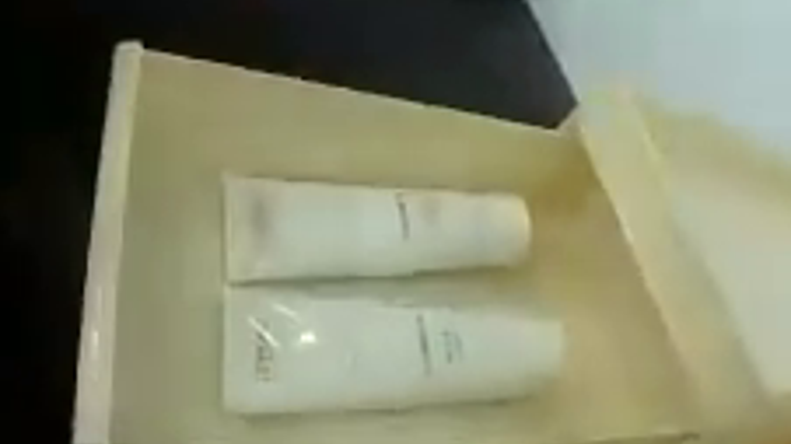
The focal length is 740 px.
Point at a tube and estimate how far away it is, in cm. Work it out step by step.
Position in the image: (302, 354)
Opposite edges: (225, 353), (565, 353)
Apparent size = 565 − 225 = 340 px
Actual size ≈ 11.3 cm
Distance = focal length × actual size / apparent size = 740 × 11.3 / 340 = 24.6 cm
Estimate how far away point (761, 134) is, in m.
0.449
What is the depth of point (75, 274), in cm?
25.3
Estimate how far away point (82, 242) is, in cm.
26.4
